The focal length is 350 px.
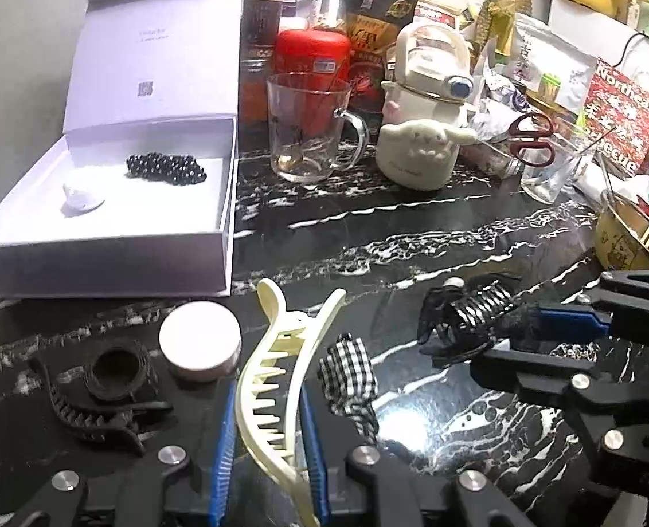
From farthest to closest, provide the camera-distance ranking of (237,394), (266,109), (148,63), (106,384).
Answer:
1. (266,109)
2. (148,63)
3. (106,384)
4. (237,394)

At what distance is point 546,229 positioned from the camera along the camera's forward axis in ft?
1.367

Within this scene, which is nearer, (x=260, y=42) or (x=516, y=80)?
(x=260, y=42)

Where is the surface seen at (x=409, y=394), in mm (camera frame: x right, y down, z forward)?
(58, 84, 217)

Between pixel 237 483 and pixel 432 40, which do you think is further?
pixel 432 40

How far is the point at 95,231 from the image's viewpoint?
288 millimetres

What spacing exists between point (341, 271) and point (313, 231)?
2.15 inches

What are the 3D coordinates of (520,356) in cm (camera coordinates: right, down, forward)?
(7.9, 3.4, 12.2)

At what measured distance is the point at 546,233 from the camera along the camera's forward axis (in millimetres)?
408

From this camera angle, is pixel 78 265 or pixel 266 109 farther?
pixel 266 109

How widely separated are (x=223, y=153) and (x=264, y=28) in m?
0.198

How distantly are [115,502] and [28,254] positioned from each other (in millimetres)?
231

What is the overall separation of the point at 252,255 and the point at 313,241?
0.058 m

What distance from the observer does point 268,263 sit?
0.946ft

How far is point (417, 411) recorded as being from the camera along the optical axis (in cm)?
20.8

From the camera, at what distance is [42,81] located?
389 mm

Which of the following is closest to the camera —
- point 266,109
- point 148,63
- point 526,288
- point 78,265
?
point 78,265

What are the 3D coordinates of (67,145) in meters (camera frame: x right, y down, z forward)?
(-0.314, -0.160, 0.340)

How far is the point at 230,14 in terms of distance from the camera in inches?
14.33

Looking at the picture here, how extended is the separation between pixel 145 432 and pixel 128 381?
3.8 centimetres

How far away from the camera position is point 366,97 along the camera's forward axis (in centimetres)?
47.1

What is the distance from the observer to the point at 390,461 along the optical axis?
7.4 cm

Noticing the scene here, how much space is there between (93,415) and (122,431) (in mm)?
24
